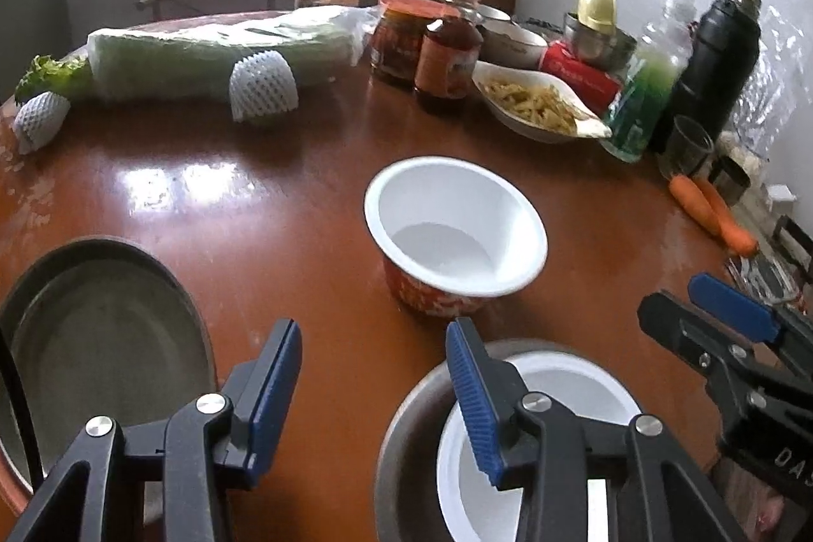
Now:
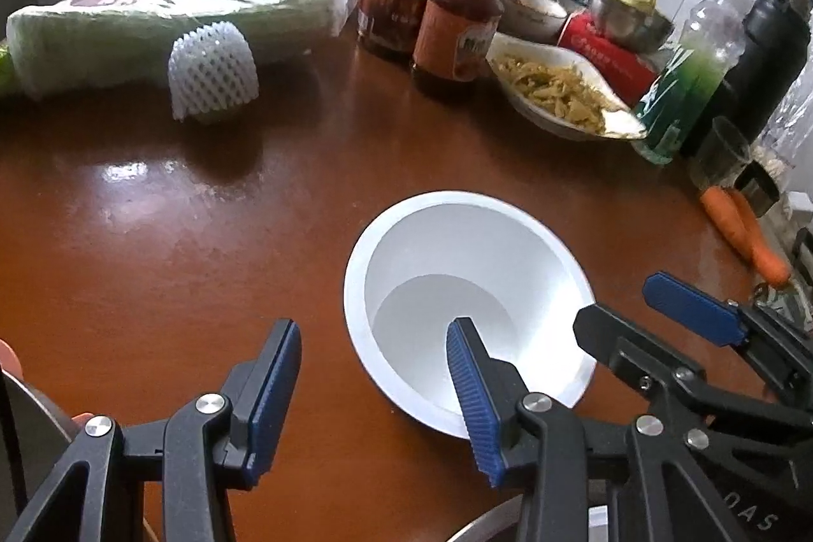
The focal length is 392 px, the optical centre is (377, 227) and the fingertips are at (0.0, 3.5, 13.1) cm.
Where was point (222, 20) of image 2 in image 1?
[270, 49]
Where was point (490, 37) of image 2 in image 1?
[473, 62]
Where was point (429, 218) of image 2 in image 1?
[422, 176]
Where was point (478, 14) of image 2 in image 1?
[462, 44]
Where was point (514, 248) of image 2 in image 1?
[486, 200]
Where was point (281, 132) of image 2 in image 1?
[314, 136]
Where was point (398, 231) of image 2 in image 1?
[396, 186]
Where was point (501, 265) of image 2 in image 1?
[480, 215]
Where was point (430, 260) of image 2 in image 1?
[423, 211]
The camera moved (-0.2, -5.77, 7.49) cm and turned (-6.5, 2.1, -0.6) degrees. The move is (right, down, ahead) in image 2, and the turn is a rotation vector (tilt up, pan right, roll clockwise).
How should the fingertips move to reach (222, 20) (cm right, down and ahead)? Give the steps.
In image 1: (270, 49)
Lens distortion: too large to triangulate
Depth ≈ 23.4 cm
Right of the camera ≈ -10.9 cm
Down from the camera ≈ -14.7 cm
From the fingertips = (right, down, depth) − fingertips = (-10.9, -14.7, 23.4) − (0.0, 3.5, 13.1) = (-10.9, -18.2, 10.3) cm
Between the fingers? no
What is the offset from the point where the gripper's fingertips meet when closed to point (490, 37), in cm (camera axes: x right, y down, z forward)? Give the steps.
In image 1: (473, 62)
Lens distortion: too large to triangulate
Depth ≈ 28.2 cm
Right of the camera ≈ 9.2 cm
Down from the camera ≈ -15.4 cm
From the fingertips = (right, down, depth) − fingertips = (9.2, -15.4, 28.2) − (0.0, 3.5, 13.1) = (9.2, -18.9, 15.1) cm
Between the fingers? no
